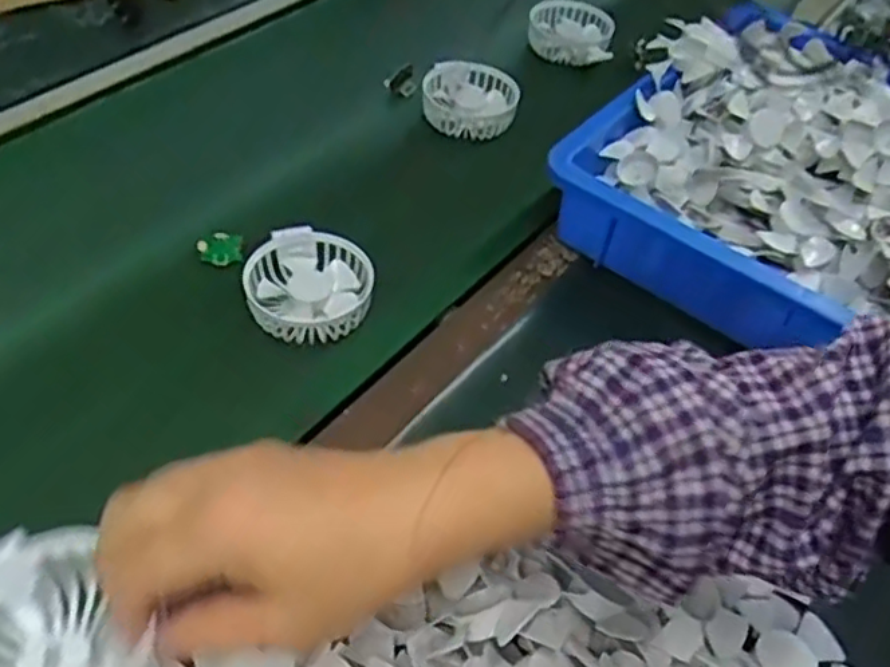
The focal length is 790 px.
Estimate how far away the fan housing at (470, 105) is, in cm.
75.1
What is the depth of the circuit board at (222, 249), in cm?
59.8
